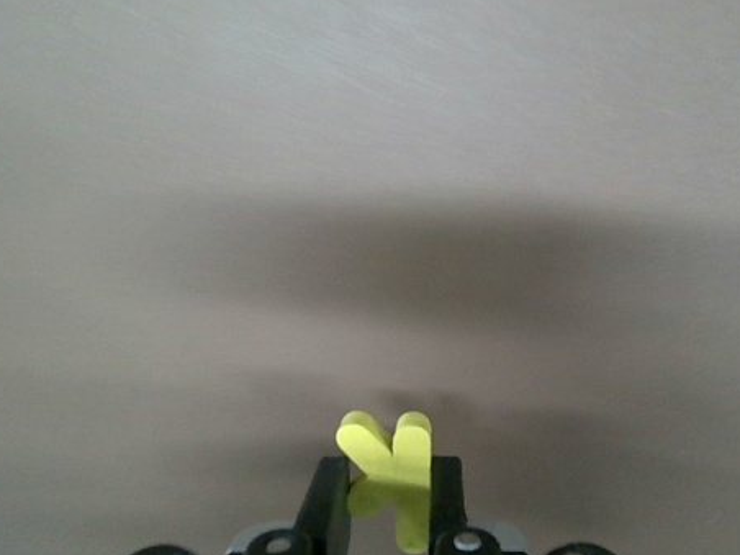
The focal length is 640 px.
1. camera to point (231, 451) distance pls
196 millimetres
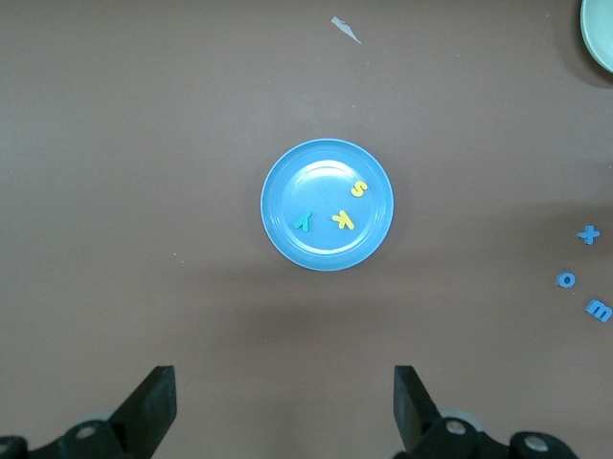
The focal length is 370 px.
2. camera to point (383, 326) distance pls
599 millimetres
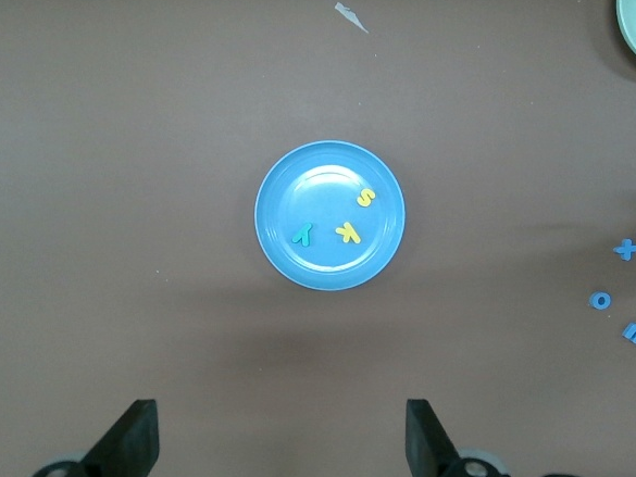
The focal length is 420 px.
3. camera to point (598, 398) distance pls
612 millimetres
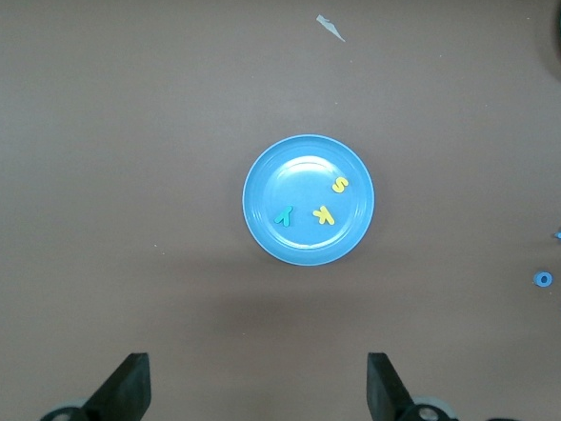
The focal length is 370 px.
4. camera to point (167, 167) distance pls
575 millimetres
